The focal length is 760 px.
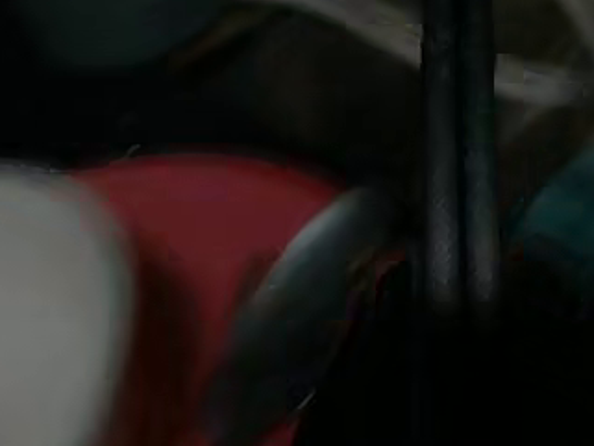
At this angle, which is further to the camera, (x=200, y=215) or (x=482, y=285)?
(x=200, y=215)

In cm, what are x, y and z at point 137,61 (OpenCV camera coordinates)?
(-7.1, -7.4, 35.1)

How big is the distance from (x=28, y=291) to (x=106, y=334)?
4.5cm

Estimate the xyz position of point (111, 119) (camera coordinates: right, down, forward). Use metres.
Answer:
(-0.079, -0.046, 0.336)

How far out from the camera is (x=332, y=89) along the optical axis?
0.414 meters

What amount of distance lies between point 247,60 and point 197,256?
186 millimetres

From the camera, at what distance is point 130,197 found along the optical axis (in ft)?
0.832

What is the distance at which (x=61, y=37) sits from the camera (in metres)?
0.339

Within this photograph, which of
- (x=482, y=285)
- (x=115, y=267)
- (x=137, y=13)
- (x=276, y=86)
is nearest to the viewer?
(x=482, y=285)

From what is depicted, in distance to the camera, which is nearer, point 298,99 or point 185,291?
point 185,291

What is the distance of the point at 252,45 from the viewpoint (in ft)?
1.281

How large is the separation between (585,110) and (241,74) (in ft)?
0.791

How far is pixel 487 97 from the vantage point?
0.318 feet

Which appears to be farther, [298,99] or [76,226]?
[298,99]

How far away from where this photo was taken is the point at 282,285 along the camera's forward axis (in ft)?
0.662

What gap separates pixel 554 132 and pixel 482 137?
1.362 ft

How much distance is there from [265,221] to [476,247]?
0.143 meters

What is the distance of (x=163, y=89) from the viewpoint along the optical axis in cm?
35.0

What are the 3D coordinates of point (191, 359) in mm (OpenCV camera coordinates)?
(-26, 35, 204)

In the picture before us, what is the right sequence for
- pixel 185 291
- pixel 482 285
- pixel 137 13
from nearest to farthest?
pixel 482 285
pixel 185 291
pixel 137 13

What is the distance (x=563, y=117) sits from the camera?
0.481 meters

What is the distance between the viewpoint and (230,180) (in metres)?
0.245

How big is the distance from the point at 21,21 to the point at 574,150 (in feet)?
1.097
